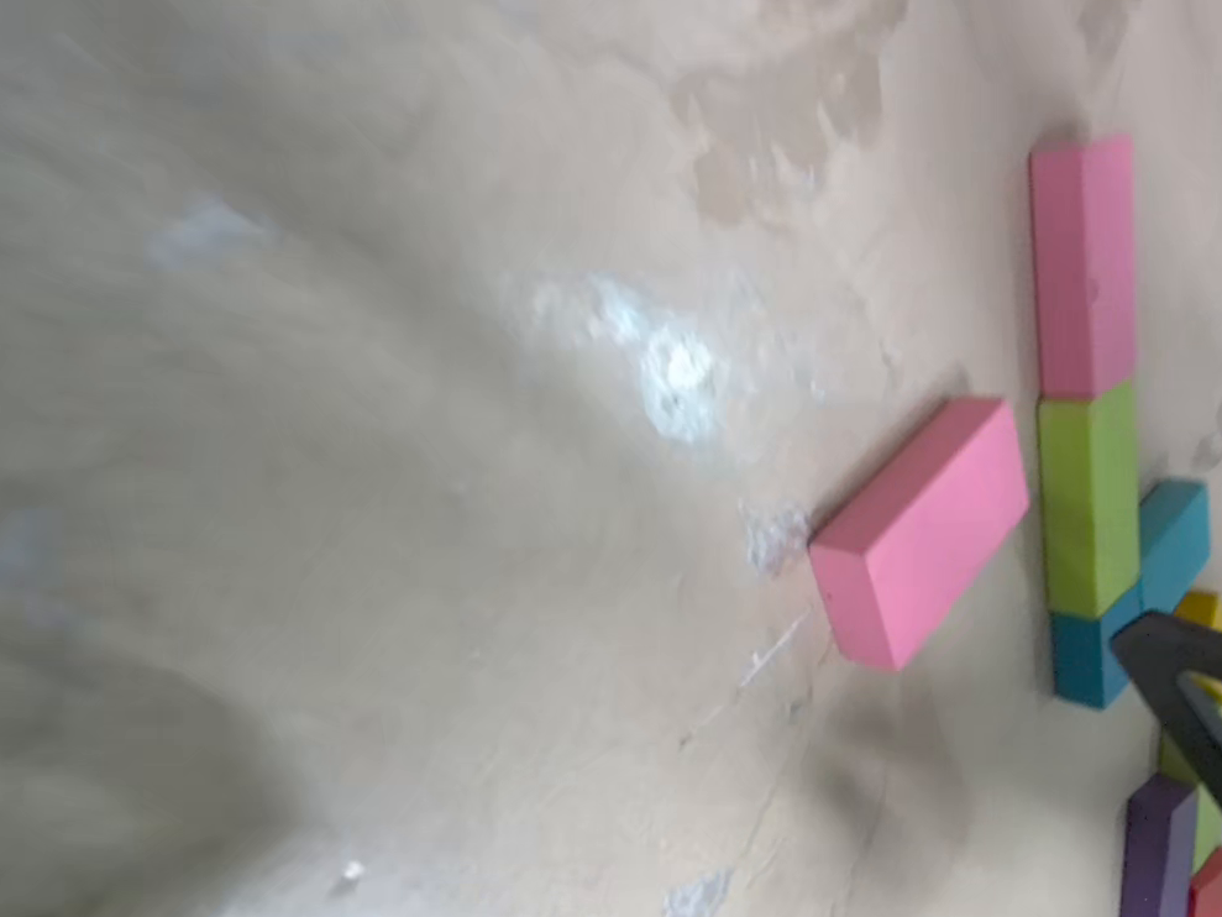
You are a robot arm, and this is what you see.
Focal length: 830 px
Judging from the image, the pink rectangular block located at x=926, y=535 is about 6.3 cm long.
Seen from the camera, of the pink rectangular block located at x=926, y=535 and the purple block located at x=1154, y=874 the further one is the purple block.
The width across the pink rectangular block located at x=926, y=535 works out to 3.2 cm.
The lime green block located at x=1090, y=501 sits 22.2 cm from the camera.
